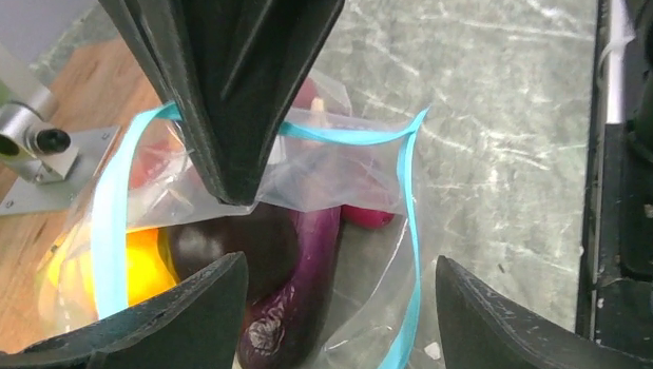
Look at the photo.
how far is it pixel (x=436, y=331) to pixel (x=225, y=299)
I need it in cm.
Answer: 16.9 cm
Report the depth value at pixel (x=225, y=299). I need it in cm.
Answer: 12.4 cm
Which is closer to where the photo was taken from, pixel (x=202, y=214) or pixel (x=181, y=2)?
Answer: Pixel (x=181, y=2)
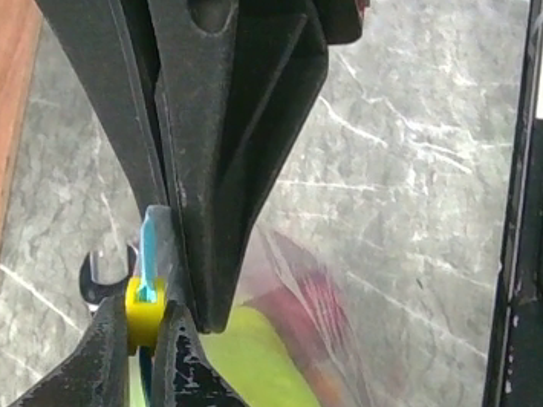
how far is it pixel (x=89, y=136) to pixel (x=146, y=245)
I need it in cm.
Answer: 37.0 cm
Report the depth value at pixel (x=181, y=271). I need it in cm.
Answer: 14.7 cm
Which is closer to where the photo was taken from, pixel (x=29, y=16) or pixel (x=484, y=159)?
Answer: Pixel (x=484, y=159)
